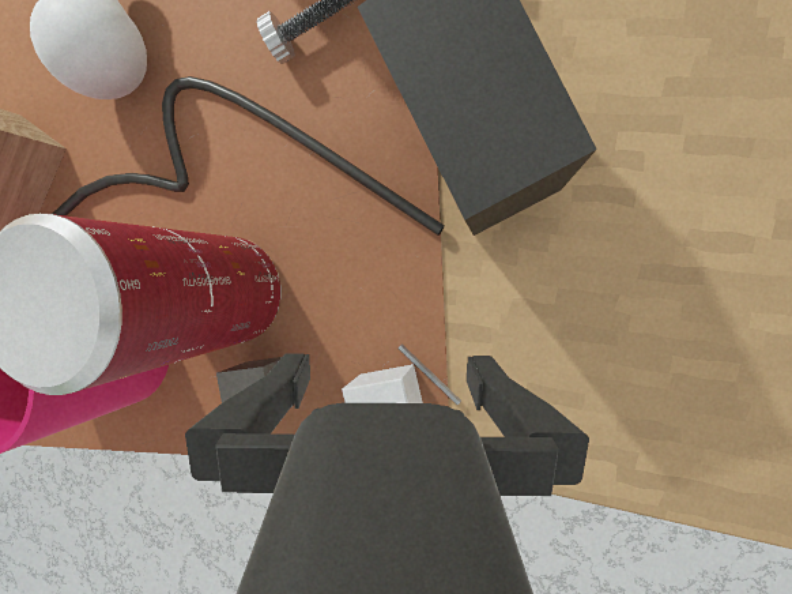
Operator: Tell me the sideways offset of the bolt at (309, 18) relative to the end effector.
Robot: Left: 43 mm.
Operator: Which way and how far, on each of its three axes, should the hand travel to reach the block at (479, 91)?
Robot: Right: 33 mm, up: 102 mm, forward: 12 mm.
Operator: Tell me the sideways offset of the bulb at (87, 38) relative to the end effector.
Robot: Left: 160 mm.
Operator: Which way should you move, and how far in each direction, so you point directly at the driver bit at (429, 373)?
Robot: Right: 23 mm, down: 34 mm.
